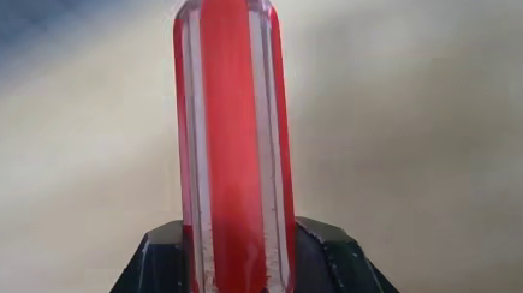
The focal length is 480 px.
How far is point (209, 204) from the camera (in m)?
0.092
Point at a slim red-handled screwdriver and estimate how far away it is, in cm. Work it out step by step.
Location: (232, 192)
Opposite edges: (181, 206), (292, 200)
Span in pixels = √((292 − 181)² + (206 − 200)²) = 111 px
Actual span ≈ 2.2 cm
Depth = focal length × actual span ÷ span in pixels = 480 × 2.2 ÷ 111 = 9.5 cm
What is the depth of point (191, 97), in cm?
9.4
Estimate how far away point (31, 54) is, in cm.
30.2
